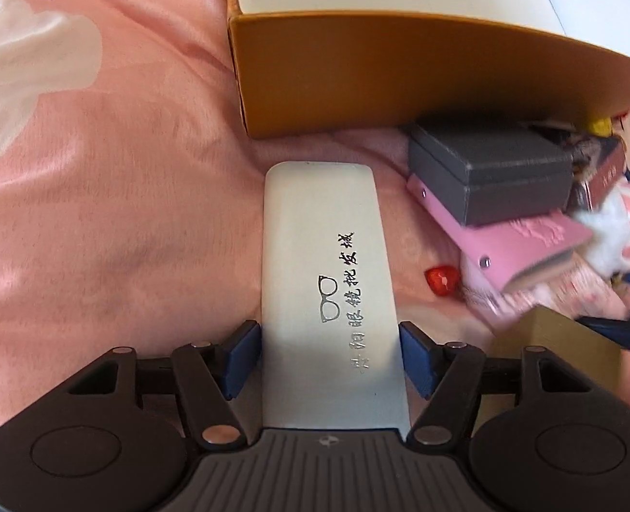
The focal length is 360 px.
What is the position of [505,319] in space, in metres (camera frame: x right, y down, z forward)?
(0.098, 0.034, 0.167)

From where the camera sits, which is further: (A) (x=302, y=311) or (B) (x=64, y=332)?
(A) (x=302, y=311)

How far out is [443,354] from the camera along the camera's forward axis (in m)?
0.102

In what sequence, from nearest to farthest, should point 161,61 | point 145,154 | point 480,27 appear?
point 480,27 < point 145,154 < point 161,61

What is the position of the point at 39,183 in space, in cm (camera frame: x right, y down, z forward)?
(-10.4, -2.6, 10.4)

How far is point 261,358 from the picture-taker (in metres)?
0.137

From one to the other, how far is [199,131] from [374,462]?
6.69 inches

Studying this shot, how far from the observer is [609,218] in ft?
0.560

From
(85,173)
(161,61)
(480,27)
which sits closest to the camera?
(480,27)

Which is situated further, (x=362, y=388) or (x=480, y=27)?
(x=362, y=388)

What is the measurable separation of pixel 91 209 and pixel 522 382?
0.489 ft

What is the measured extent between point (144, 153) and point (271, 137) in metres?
0.075

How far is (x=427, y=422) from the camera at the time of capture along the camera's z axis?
0.063m

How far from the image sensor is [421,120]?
19.4cm

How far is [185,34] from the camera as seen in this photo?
0.174 meters

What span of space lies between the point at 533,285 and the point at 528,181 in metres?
0.055

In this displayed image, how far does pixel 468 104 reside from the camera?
0.577 feet

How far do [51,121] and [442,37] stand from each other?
0.515 ft

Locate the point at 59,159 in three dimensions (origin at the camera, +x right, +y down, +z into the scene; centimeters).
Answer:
(-10.1, -3.7, 11.2)

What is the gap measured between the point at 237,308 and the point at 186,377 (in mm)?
66

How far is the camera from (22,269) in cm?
9.1

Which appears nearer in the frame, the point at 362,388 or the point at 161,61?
the point at 362,388

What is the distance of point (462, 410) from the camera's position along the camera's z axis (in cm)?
6.6
